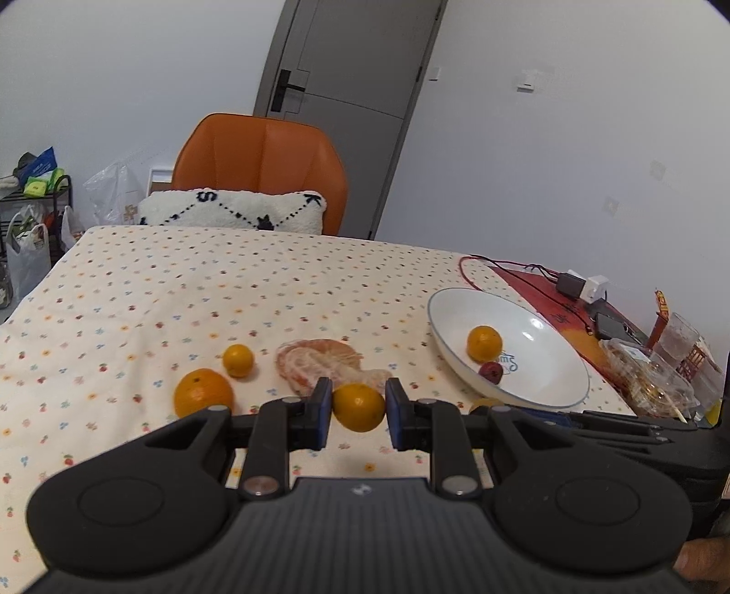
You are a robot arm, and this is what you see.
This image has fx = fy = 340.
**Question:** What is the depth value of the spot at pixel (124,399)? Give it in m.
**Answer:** 0.189m

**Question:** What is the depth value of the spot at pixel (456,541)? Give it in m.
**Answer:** 0.044m

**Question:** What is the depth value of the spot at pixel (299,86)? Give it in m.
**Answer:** 1.480m

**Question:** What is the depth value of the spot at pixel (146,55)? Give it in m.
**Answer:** 1.078m

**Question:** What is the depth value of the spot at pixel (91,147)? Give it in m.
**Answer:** 1.204m

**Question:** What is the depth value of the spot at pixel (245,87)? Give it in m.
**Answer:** 1.392m

